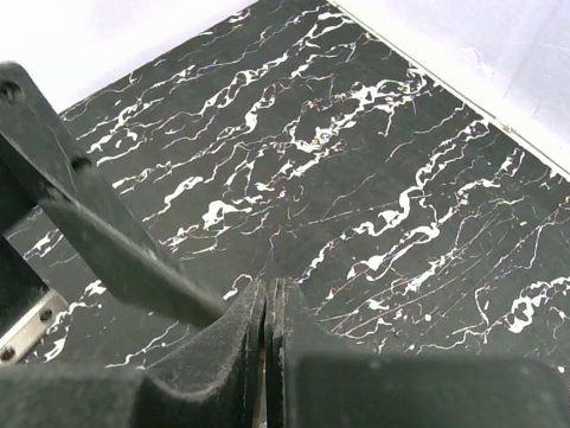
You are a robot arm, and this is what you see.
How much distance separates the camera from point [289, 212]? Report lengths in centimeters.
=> 53.8
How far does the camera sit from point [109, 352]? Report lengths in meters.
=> 0.464
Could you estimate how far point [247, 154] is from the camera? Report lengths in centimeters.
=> 58.0
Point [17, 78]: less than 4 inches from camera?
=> No.
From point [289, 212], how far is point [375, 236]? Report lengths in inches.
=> 4.0
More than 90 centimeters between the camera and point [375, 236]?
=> No.
